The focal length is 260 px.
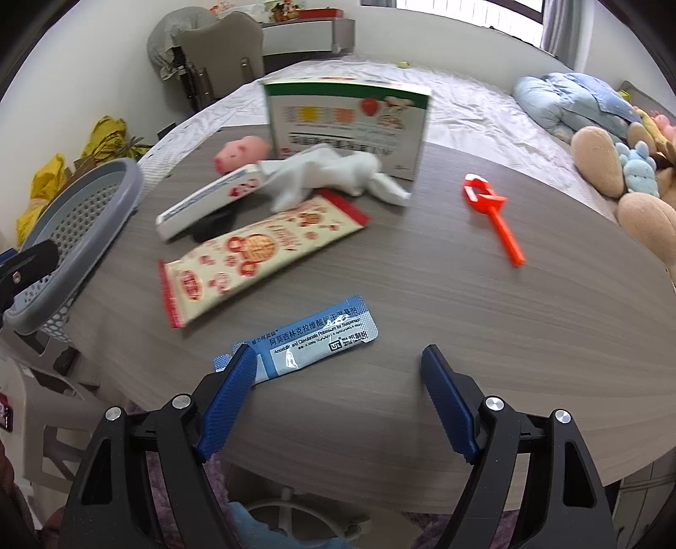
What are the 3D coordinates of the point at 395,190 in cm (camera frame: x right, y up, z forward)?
(3.8, 6.7, 16.7)

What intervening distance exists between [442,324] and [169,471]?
13.6cm

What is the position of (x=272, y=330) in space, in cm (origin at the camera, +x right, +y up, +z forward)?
(-3.5, -2.2, 13.1)

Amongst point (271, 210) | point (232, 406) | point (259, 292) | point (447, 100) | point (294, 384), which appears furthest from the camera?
point (447, 100)

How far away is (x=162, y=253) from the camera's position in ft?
0.53

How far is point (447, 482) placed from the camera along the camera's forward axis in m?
0.09

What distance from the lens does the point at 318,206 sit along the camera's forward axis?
0.17 m

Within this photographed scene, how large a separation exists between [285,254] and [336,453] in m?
0.11

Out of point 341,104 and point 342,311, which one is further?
point 341,104

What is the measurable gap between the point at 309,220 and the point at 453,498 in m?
0.18

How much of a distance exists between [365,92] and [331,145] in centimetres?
5.7

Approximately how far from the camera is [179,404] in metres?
0.07

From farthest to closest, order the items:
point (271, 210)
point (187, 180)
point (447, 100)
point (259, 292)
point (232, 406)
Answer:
point (447, 100), point (187, 180), point (271, 210), point (259, 292), point (232, 406)

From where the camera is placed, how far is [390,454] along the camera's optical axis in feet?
0.32

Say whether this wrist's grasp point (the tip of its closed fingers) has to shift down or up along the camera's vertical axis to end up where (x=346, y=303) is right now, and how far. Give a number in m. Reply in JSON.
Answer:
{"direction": "up", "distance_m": 0.029}

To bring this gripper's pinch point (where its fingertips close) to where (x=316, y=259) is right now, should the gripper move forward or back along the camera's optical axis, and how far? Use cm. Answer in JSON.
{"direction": "forward", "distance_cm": 2.6}

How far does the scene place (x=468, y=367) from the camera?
0.391 ft

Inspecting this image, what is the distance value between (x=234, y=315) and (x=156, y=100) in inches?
67.98

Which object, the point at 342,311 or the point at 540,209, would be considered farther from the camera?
the point at 540,209

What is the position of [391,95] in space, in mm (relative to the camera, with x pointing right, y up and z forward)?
(36, 135, 142)

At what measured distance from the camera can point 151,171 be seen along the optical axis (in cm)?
41.6

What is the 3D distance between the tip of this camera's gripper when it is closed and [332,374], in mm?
12

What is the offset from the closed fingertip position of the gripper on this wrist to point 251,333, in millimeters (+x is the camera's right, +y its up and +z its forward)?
(-47, 13, 1)

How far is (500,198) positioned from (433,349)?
0.480ft

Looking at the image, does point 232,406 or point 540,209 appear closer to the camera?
point 232,406

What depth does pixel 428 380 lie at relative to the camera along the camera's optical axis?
109mm

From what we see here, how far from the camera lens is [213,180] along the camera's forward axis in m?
0.21
